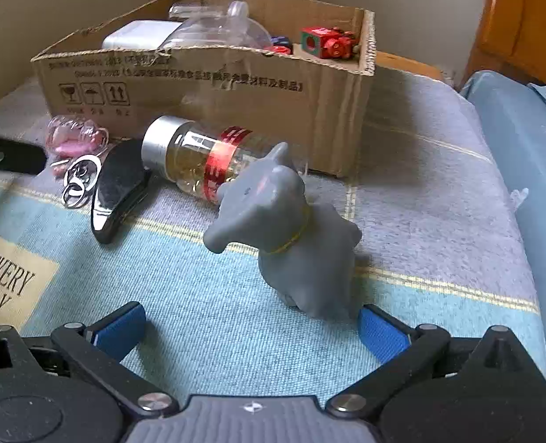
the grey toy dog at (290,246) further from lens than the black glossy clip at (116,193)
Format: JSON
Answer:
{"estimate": false}
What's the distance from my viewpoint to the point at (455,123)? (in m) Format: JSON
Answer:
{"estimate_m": 0.299}
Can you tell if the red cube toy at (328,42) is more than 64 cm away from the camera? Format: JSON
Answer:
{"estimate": false}
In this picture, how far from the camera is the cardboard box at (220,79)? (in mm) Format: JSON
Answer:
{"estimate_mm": 178}
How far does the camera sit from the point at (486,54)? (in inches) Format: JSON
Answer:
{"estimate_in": 31.5}
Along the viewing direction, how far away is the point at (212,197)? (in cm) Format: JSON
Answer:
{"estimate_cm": 17.7}
